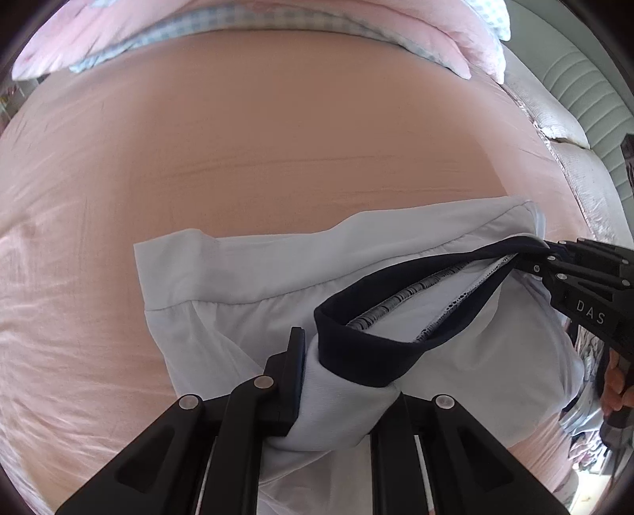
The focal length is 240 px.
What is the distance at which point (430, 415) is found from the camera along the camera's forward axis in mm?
65

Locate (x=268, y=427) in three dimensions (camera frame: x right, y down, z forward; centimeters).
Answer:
(-1.5, 5.1, 6.7)

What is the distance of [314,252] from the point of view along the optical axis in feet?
0.478

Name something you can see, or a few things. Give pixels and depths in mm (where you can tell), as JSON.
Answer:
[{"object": "pink bed sheet", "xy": [277, 158], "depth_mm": 177}, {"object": "navy collar", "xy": [365, 356], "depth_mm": 70}, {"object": "padded headboard", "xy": [574, 79]}, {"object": "white shirt", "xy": [237, 277], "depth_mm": 136}]

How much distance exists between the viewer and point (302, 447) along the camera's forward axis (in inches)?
2.60

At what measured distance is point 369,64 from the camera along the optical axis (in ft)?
0.805

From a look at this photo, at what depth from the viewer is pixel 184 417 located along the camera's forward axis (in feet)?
0.197

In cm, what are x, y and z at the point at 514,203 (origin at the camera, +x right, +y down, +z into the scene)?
(18.7, -6.3, 16.5)

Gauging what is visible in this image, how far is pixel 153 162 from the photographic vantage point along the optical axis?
16.3 cm

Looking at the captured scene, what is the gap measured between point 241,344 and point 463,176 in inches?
9.79

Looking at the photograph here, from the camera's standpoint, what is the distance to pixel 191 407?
0.065 m

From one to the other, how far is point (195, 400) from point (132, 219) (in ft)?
0.503

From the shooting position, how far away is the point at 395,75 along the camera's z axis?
0.245 m

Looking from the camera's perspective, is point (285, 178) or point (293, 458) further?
point (285, 178)

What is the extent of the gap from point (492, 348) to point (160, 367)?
0.801ft

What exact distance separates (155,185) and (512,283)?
1.034ft

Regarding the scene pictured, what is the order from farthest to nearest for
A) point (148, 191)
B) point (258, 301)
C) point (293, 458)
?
point (148, 191) → point (258, 301) → point (293, 458)

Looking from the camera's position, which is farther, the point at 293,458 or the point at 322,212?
the point at 322,212
